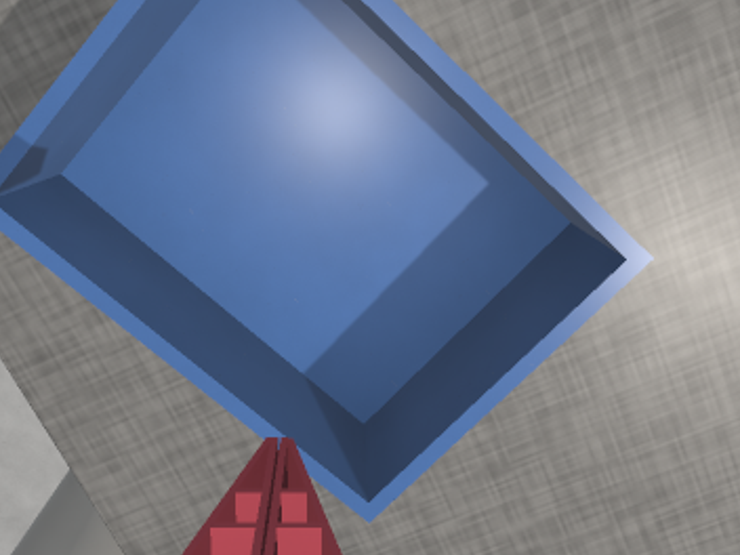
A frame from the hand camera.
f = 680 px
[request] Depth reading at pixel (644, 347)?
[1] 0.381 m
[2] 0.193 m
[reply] [1]
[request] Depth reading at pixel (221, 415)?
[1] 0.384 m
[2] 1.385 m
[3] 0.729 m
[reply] [1]
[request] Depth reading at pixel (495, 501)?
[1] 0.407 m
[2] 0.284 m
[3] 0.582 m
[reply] [1]
